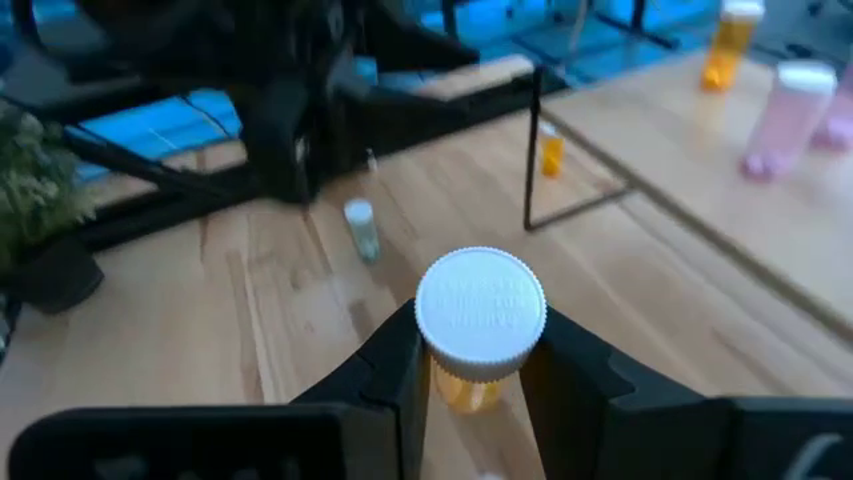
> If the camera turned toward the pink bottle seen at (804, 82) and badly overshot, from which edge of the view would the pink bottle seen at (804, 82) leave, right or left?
left
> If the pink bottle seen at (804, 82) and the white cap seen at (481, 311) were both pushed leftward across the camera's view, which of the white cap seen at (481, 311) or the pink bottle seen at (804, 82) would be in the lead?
the white cap
